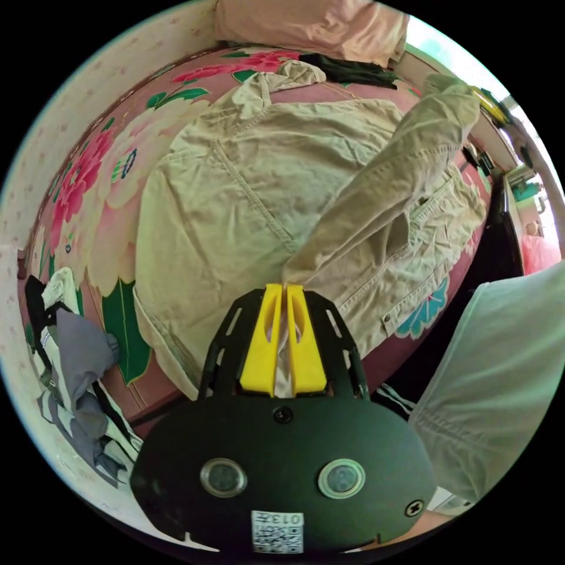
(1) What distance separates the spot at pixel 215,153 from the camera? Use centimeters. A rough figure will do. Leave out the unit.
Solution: 22
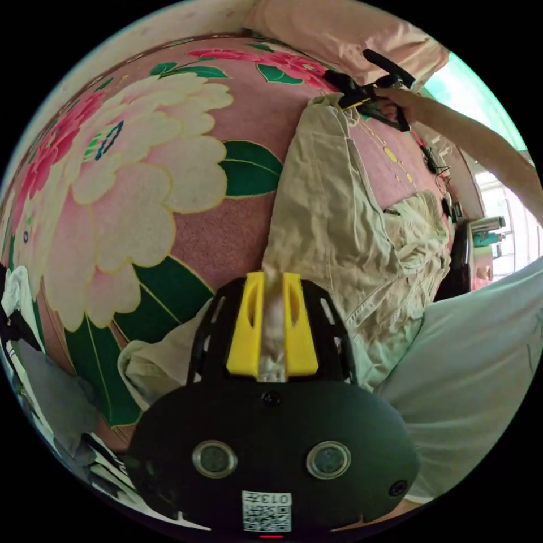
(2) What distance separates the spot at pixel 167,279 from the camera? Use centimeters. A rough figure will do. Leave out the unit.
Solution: 16
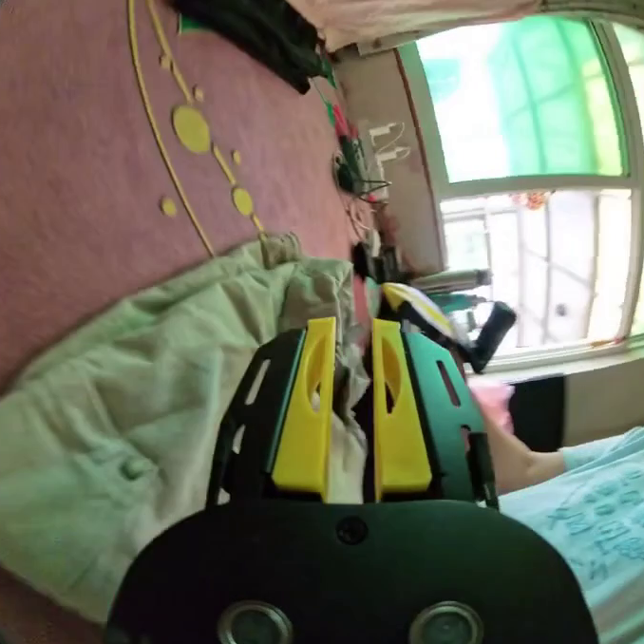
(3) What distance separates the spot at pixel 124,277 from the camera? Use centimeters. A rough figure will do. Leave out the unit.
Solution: 16
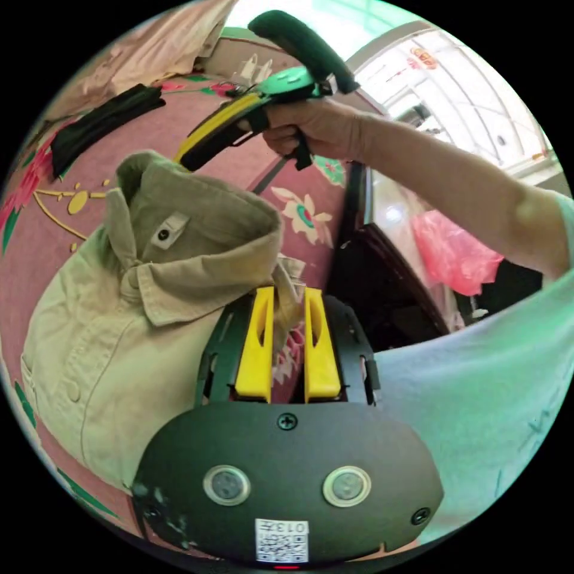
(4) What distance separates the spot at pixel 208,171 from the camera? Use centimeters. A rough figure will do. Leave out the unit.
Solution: 18
